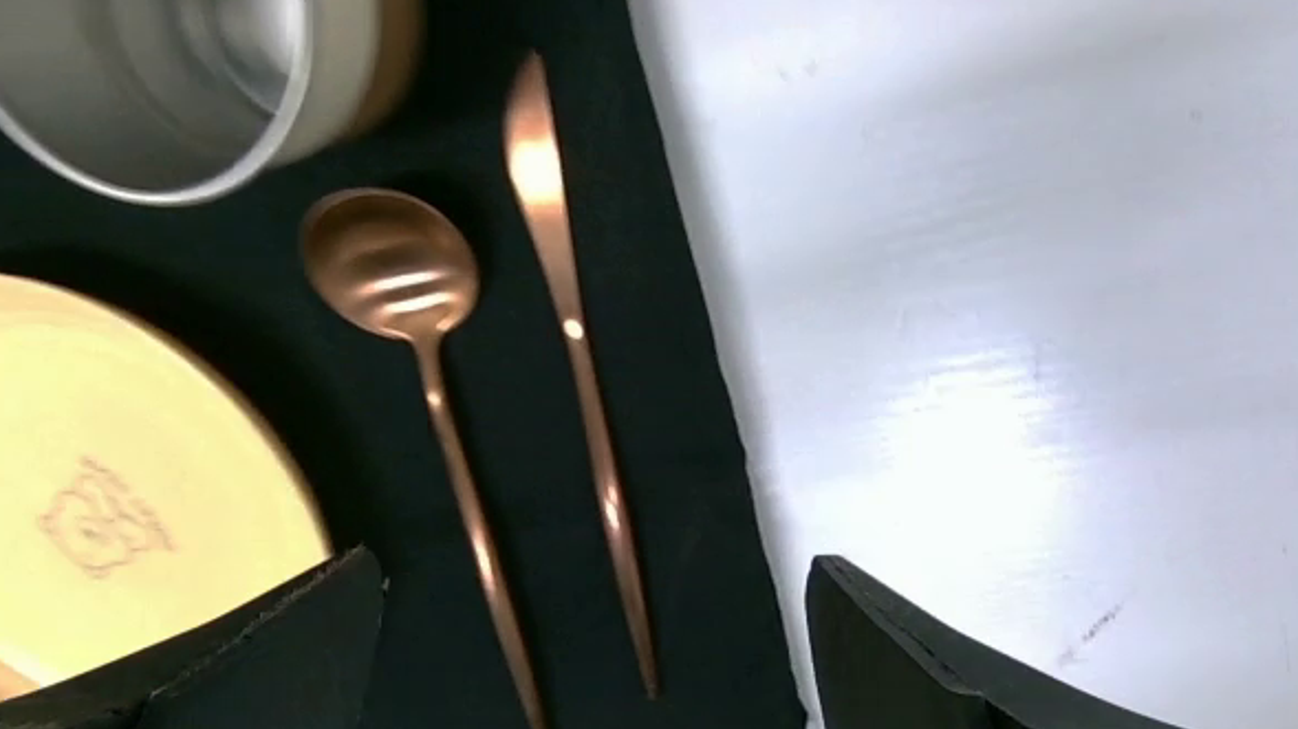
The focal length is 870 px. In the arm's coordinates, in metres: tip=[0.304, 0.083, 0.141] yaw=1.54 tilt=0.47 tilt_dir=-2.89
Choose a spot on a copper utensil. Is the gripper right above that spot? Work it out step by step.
Copper utensil: at (391, 260)
Spot straight below the gripper: (664, 358)
Error right in the picture ≈ -0.077 m
Error up in the picture ≈ 0.031 m
Picture right, in the arm's axes = (cos(yaw), sin(yaw)) = (cos(1.54), sin(1.54)) = (0.031, 1.000)
Picture up, in the arm's axes = (-sin(yaw), cos(yaw)) = (-1.000, 0.031)
Move = error right × picture right + error up × picture up = -0.077 × (0.031, 1.000) + 0.031 × (-1.000, 0.031) = (-0.033, -0.076) m
Target = tip + move = (0.304, 0.083) + (-0.033, -0.076) = (0.271, 0.007) m
Distance to move = √((-0.033)² + (-0.076)²) = 0.083 m
Lined up (within 0.02 m)? 0.083 ≥ 0.02, so no
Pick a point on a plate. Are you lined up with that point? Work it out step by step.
Plate: at (102, 501)
Spot straight below the gripper: (664, 358)
Error right in the picture ≈ -0.198 m
Error up in the picture ≈ -0.059 m
Picture right, in the arm's axes = (cos(yaw), sin(yaw)) = (cos(1.54), sin(1.54)) = (0.031, 1.000)
Picture up, in the arm's axes = (-sin(yaw), cos(yaw)) = (-1.000, 0.031)
Move = error right × picture right + error up × picture up = -0.198 × (0.031, 1.000) + (-0.059) × (-1.000, 0.031) = (0.053, -0.200) m
Target = tip + move = (0.304, 0.083) + (0.053, -0.200) = (0.357, -0.117) m
Distance to move = √(0.053² + (-0.200)²) = 0.207 m
Lined up (within 0.02 m)? 0.207 ≥ 0.02, so no
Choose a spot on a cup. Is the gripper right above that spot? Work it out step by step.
Cup: at (166, 71)
Spot straight below the gripper: (664, 358)
Error right in the picture ≈ -0.124 m
Error up in the picture ≈ 0.080 m
Picture right, in the arm's axes = (cos(yaw), sin(yaw)) = (cos(1.54), sin(1.54)) = (0.031, 1.000)
Picture up, in the arm's axes = (-sin(yaw), cos(yaw)) = (-1.000, 0.031)
Move = error right × picture right + error up × picture up = -0.124 × (0.031, 1.000) + 0.080 × (-1.000, 0.031) = (-0.084, -0.122) m
Target = tip + move = (0.304, 0.083) + (-0.084, -0.122) = (0.220, -0.039) m
Distance to move = √((-0.084)² + (-0.122)²) = 0.148 m
Lined up (within 0.02 m)? 0.148 ≥ 0.02, so no
